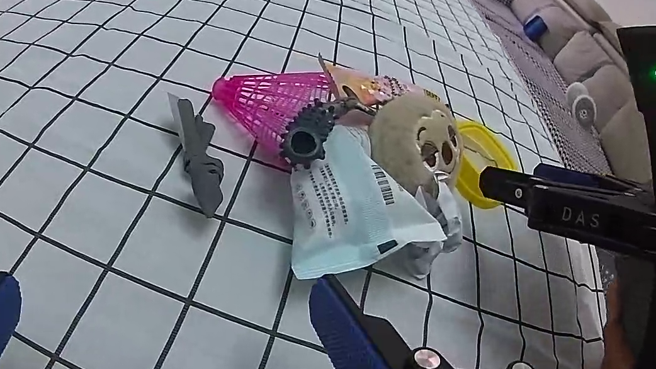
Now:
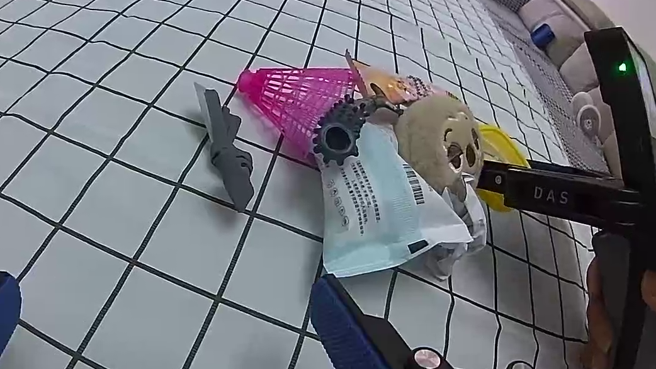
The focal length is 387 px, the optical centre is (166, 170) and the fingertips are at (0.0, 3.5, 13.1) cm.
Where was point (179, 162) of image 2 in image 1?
[153, 171]
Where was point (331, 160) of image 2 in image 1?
[297, 164]
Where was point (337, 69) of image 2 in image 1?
[310, 73]
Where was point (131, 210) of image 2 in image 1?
[107, 218]
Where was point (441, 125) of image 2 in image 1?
[414, 124]
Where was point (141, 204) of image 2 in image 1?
[116, 213]
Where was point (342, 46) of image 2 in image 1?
[318, 49]
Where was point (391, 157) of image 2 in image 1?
[360, 159]
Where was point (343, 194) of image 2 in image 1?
[310, 197]
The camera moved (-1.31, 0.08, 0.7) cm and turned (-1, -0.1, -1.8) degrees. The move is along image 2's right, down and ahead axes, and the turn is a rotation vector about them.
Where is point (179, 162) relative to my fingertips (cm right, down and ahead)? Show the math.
In image 1: (153, 171)
Lens distortion: small
With the camera's turn undone = (153, 171) rotated by (1, 0.1, 1.8) degrees = (154, 164)
Disparity in x = 154 − 179 = -25 px
Pixels from centre = 154 − 166 = -12 px
Depth = (focal length × move right − pixels from centre × move ahead) / disparity = (387 × (-1.31) − (-12) × 0.7) / (-25) = (-506.97 − (-8.4)) / (-25) = -498.57 / (-25) = 19.9 cm
Right of the camera = (x − centre x) × depth / focal length = (179 − 166) × 19.9 / 387 = 0.7 cm
Down from the camera = (y − centre y) × depth / focal length = (162 − 170) × 19.9 / 387 = -0.4 cm
From the fingertips = (right, down, depth) − fingertips = (0.7, -0.4, 19.9) − (0.0, 3.5, 13.1) = (0.7, -3.9, 6.8) cm
Between the fingers? no
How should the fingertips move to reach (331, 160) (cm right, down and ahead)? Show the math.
In image 1: (297, 164)
Lens distortion: too large to triangulate
Depth ≈ 16.7 cm
Right of the camera ≈ 7.6 cm
Down from the camera ≈ -0.5 cm
From the fingertips = (right, down, depth) − fingertips = (7.6, -0.5, 16.7) − (0.0, 3.5, 13.1) = (7.6, -4.0, 3.6) cm
Between the fingers? no
